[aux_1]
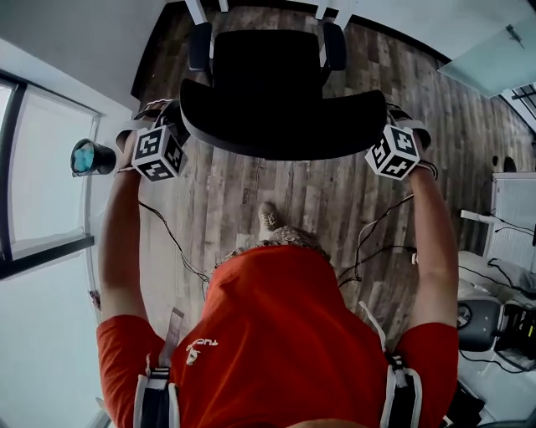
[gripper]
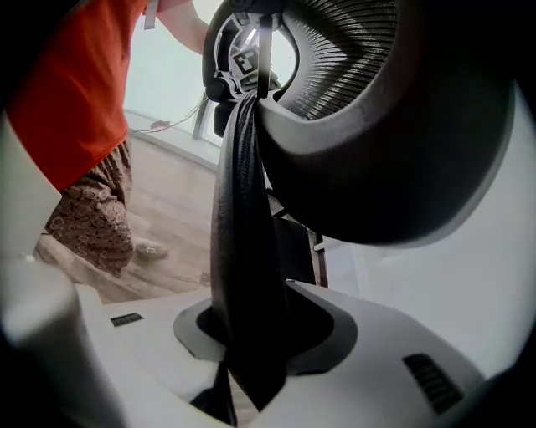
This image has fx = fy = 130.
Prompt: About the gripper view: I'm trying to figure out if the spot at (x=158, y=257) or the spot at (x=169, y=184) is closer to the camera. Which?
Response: the spot at (x=158, y=257)

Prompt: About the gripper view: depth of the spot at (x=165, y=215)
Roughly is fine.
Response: about 0.83m

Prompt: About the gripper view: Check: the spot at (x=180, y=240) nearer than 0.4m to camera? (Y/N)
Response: N

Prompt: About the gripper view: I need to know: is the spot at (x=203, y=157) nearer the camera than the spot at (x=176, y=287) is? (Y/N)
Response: N

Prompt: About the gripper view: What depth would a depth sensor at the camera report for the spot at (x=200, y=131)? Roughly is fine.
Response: about 1.18m

